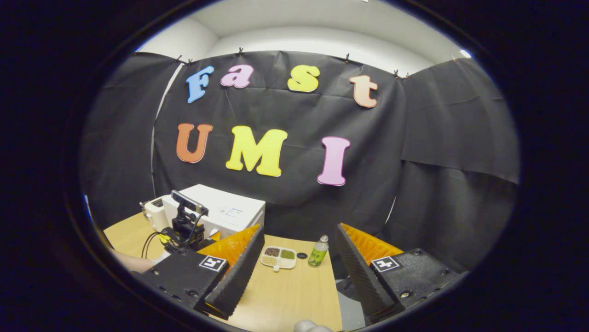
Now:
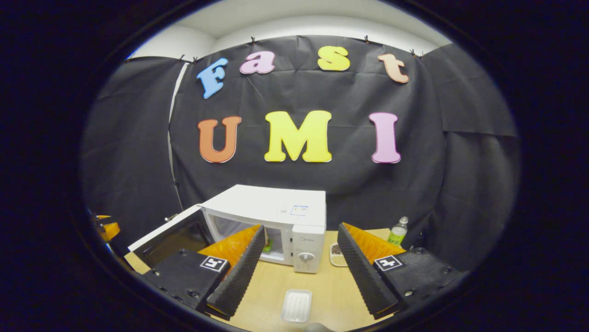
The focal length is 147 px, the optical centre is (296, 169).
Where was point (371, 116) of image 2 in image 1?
[323, 140]
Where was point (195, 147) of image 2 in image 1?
[173, 145]
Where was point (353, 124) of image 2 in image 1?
[306, 145]
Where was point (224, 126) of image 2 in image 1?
[198, 131]
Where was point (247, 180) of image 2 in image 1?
[209, 181]
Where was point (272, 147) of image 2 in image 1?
[232, 157]
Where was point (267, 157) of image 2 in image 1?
[227, 165]
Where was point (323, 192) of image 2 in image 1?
[263, 202]
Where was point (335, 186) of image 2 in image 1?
[281, 199]
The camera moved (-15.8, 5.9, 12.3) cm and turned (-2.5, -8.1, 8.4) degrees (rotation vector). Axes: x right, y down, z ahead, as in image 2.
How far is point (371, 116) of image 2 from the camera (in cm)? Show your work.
Same point in image 1: (323, 140)
Lens distortion: too large to triangulate
Estimated depth ~ 67.7 cm
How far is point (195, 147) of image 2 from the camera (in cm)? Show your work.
Same point in image 1: (173, 145)
Lens distortion: too large to triangulate
Estimated depth ~ 83.1 cm
